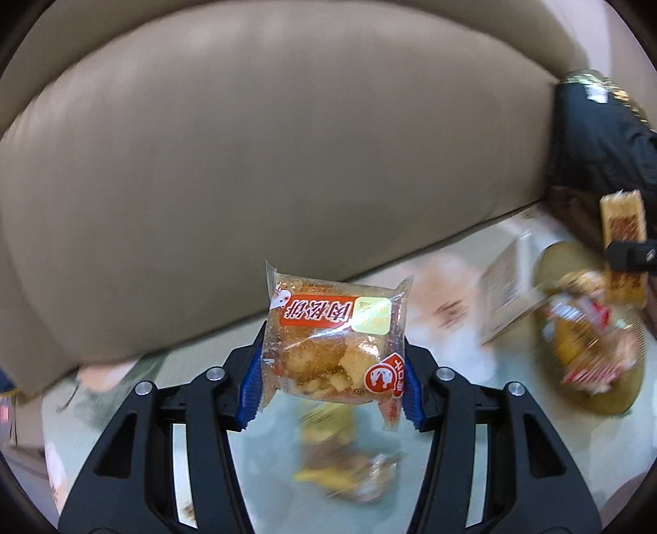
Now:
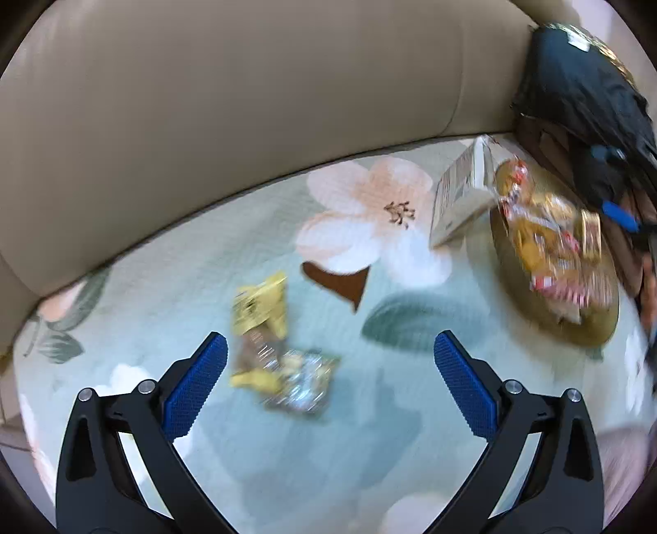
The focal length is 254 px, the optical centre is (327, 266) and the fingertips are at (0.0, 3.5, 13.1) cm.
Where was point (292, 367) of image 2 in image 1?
[357, 467]
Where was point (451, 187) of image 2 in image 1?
[499, 285]
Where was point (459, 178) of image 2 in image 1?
[506, 278]
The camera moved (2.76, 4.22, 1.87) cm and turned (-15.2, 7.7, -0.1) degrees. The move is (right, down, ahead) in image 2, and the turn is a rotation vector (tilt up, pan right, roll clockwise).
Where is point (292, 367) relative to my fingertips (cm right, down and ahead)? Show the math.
In image 1: (357, 467)
Lens distortion: too large to triangulate
Depth by eye ≈ 18.2 cm
Right of the camera ≈ -2.7 cm
Down from the camera ≈ 7.7 cm
From the fingertips = (right, down, depth) - fingertips = (-2.7, 7.7, 18.2) - (0.0, 3.5, 13.1) = (-2.7, 4.2, 5.1) cm
Is that point where the fingertips would close? no
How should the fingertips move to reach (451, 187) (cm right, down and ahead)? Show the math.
In image 1: (499, 285)
Lens distortion: too large to triangulate
Depth by eye ≈ 24.8 cm
Right of the camera ≈ 13.9 cm
Down from the camera ≈ -8.7 cm
From the fingertips = (right, down, depth) - fingertips = (13.9, -8.7, 24.8) - (0.0, 3.5, 13.1) = (13.9, -12.2, 11.7) cm
Is that point where the fingertips would close? no
